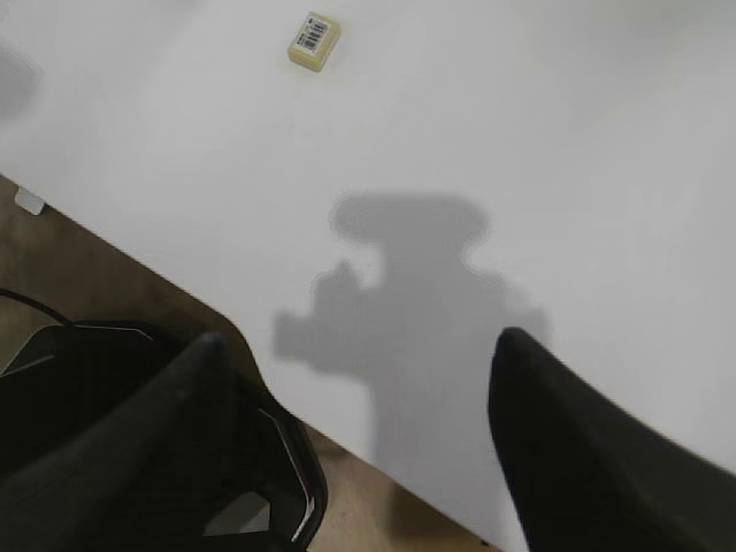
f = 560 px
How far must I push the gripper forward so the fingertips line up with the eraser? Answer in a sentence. The along-axis distance from the fingertips to the eraser works out to 0.276 m.
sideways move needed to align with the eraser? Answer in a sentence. The lateral move that lines the hand up with the eraser is 0.025 m to the left.
